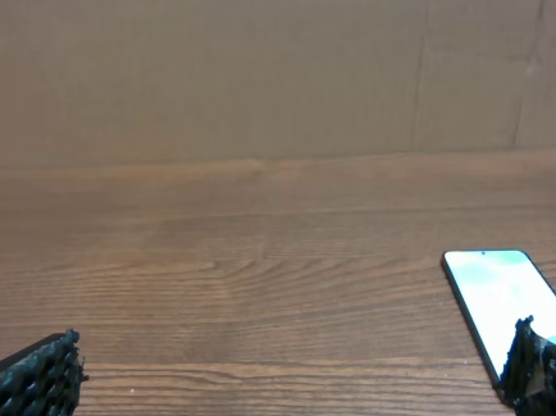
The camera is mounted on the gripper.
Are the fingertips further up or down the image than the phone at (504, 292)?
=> Down
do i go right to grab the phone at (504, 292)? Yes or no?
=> Yes
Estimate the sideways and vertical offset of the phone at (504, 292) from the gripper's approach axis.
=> 180 millimeters right, 135 millimeters down
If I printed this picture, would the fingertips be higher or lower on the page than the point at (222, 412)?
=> Higher
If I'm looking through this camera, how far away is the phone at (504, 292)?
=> Approximately 335 millimeters
